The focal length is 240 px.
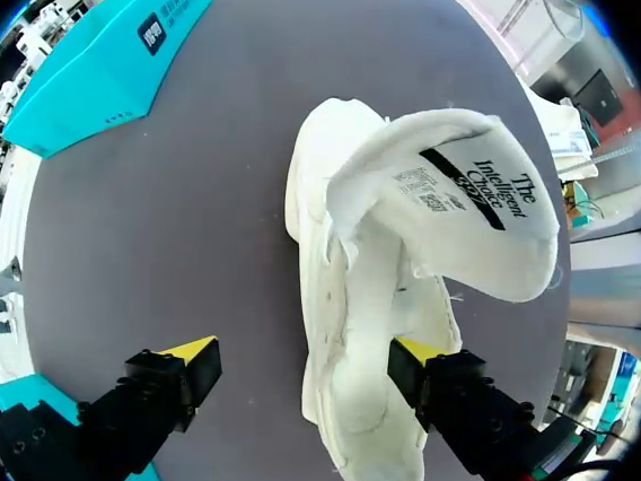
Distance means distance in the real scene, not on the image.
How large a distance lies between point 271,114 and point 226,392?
10.92 inches

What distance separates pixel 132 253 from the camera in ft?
0.616

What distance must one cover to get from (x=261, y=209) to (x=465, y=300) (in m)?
0.218

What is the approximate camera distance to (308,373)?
0.591 feet

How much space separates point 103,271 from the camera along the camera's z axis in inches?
7.13

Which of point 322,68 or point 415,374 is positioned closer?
point 415,374

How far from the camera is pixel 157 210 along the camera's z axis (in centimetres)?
19.6

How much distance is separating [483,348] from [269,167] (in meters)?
0.295

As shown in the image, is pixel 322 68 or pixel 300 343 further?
pixel 322 68

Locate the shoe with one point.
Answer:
[367,312]

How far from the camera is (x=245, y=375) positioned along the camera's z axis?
0.181 metres

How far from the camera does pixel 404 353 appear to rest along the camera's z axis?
87 mm

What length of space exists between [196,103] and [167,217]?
0.458ft

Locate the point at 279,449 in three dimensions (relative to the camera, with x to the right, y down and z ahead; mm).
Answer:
(-38, 211, 169)

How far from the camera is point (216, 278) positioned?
192mm

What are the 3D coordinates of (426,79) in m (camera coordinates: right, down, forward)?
(0.145, -0.218, 0.246)

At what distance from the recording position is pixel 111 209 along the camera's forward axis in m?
0.192

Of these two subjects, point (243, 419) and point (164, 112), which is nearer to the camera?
point (243, 419)
